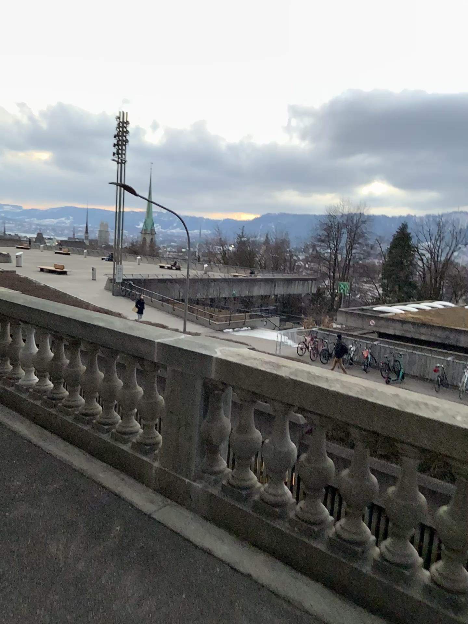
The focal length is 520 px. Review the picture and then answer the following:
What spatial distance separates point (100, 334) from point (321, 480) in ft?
6.94

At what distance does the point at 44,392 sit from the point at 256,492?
2.51 metres

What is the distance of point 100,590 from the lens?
2.57 meters

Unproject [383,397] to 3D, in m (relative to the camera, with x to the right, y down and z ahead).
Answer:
(0.74, 0.46, 2.57)

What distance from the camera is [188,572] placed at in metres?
2.79

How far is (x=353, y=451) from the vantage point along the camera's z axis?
2688 millimetres

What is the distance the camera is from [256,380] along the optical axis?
2998mm

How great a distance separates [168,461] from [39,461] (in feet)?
3.65

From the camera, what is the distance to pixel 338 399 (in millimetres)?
2639

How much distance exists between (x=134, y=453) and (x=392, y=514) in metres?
1.94

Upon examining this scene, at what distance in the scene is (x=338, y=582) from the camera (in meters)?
2.69

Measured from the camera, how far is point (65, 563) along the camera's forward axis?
2758 millimetres

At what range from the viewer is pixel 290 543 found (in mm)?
2873

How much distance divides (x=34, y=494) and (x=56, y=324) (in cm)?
153

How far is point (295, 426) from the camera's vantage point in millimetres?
2908

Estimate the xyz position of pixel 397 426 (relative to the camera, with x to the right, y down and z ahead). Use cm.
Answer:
(77, 57, 243)

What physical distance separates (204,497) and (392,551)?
48.0 inches

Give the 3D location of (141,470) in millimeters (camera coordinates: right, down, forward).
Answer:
(-656, 1183, 3717)
